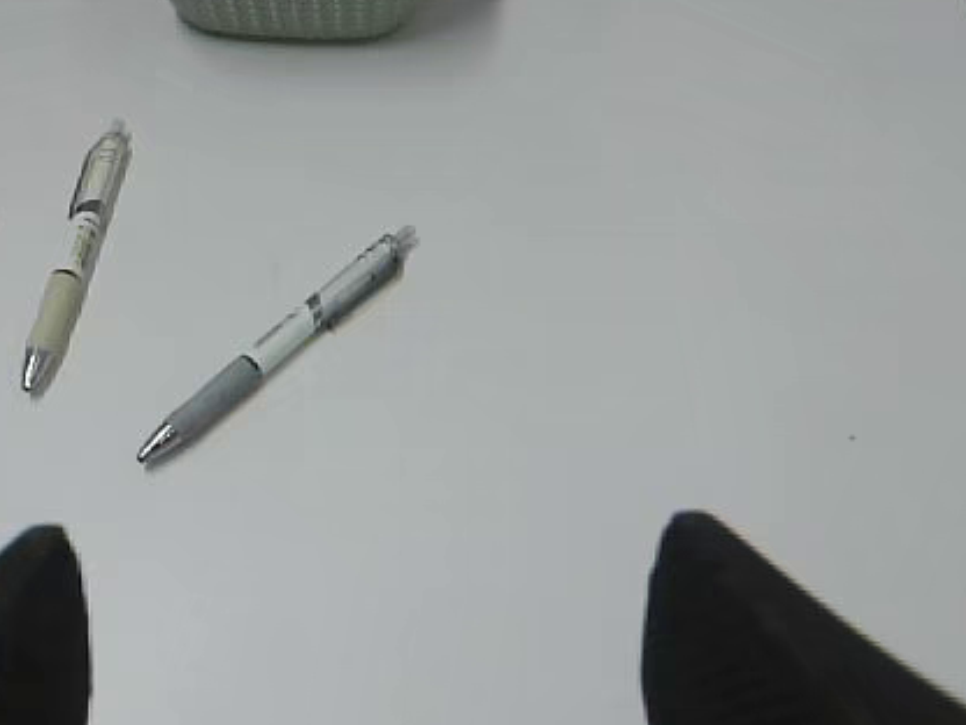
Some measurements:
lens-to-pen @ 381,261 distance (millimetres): 439
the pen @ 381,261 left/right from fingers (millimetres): right 10
